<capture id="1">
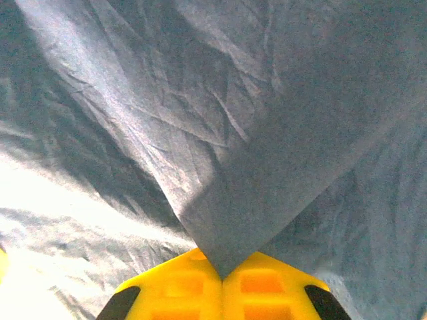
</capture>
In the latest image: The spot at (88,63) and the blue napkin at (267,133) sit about 7 cm from each other.
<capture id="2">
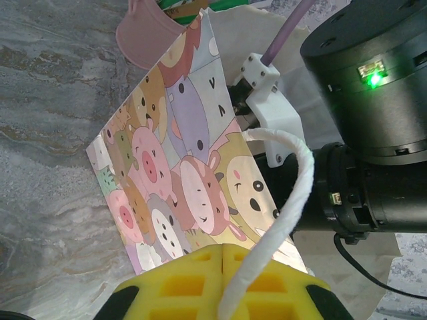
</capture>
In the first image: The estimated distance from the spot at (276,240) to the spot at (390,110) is 7 cm.
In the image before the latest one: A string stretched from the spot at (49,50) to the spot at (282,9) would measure 8 cm.
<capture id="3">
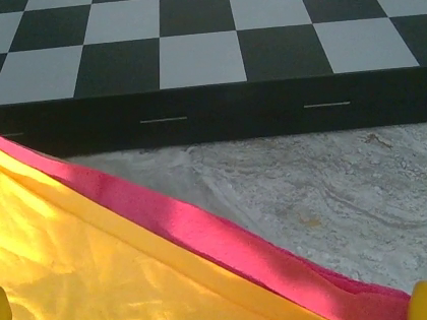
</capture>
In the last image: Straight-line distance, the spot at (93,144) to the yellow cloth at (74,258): 7 cm.
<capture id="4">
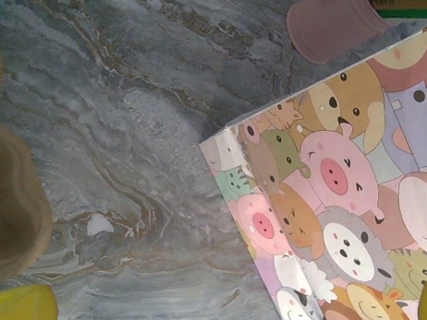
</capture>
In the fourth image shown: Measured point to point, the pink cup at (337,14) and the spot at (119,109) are 28 cm apart.
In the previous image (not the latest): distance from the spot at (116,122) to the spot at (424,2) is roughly 18 cm
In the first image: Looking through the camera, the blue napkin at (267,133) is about 10 cm away.
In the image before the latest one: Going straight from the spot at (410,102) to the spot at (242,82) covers 9 cm.
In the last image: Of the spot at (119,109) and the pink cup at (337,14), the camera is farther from the pink cup at (337,14).
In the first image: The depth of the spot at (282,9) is 8 cm.
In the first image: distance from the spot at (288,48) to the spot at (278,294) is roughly 7 cm
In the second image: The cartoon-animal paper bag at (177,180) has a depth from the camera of 19 cm.
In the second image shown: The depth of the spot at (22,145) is 29 cm.
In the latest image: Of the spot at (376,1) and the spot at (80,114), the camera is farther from the spot at (376,1).
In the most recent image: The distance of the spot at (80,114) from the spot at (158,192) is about 10 cm.
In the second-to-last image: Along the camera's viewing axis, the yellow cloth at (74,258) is 15 cm out.
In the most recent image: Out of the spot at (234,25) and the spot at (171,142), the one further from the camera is the spot at (234,25).
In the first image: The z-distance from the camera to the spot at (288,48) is 9 cm.
